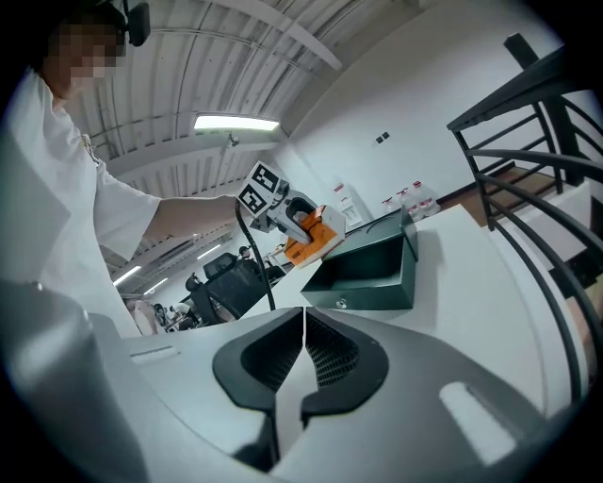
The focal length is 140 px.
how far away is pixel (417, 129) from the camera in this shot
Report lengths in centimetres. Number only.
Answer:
155
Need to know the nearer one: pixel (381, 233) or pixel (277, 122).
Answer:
pixel (381, 233)
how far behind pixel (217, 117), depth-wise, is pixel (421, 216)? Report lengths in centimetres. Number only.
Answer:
82
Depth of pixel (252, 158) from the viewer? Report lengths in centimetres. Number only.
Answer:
352
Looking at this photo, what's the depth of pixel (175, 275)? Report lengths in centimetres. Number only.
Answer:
382
